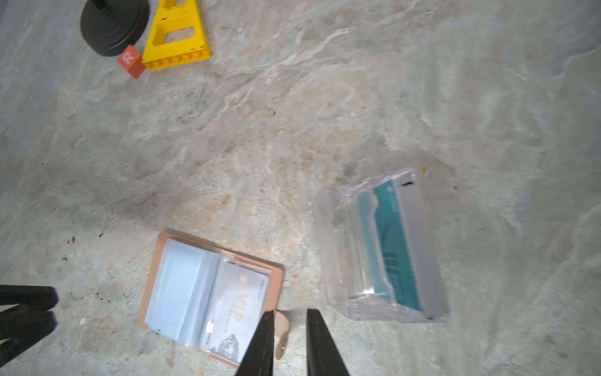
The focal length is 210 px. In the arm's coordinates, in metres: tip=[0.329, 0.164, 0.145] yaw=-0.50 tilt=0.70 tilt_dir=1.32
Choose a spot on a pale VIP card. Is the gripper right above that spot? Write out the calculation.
Pale VIP card: at (241, 285)
Going straight down, the gripper lands at: (318, 277)
Offset right in the image ≈ -0.087 m
Offset up in the image ≈ -0.009 m
Image right, in the arm's axes = (cos(yaw), sin(yaw)) = (cos(-0.50), sin(-0.50)) = (0.878, -0.479)
Image up, in the arm's axes = (-sin(yaw), cos(yaw)) = (0.479, 0.878)
Move = offset right × image right + offset up × image up = -0.087 × (0.878, -0.479) + (-0.009) × (0.479, 0.878) = (-0.081, 0.034) m
Goal = tip + move = (0.329, 0.164) + (-0.081, 0.034) = (0.248, 0.198) m
Distance to move = √((-0.081)² + 0.034²) = 0.088 m
Lined up (within 0.02 m)? 0.088 ≥ 0.02, so no
